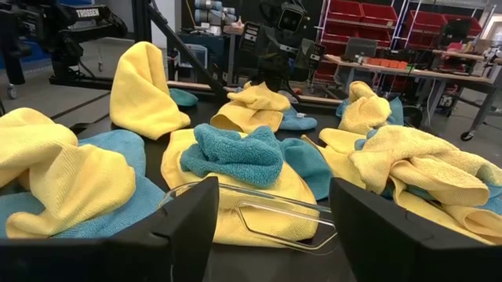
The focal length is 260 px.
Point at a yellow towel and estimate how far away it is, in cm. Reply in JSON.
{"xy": [253, 110], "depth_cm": 58.2}
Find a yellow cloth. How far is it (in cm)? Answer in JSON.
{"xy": [145, 113], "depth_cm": 49.2}
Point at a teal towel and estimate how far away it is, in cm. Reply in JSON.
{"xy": [245, 157], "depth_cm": 29.3}
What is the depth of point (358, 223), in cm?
8.2
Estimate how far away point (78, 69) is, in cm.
76.2
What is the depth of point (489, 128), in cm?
362.3
